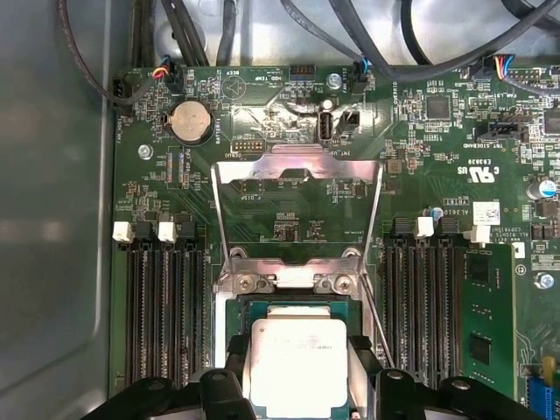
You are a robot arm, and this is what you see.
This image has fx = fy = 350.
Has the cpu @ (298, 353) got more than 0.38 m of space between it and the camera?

no

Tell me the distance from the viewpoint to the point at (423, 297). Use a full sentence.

The depth of the point at (423, 297) is 0.164 m.

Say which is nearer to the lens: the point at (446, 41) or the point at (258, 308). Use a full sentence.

Of the point at (446, 41) and the point at (258, 308), the camera is closer to the point at (258, 308).

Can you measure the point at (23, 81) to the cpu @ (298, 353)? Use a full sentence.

The distance from the point at (23, 81) to the cpu @ (298, 353) is 0.149 m.

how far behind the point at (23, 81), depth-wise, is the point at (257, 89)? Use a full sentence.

The depth gap between the point at (23, 81) and the farther point at (257, 89) is 0.057 m.

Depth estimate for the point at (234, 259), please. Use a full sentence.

The camera is separated from the point at (234, 259) by 0.166 m.

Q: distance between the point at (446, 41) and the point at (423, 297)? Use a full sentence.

In the real scene, the point at (446, 41) and the point at (423, 297) are separated by 0.138 m, point to point.

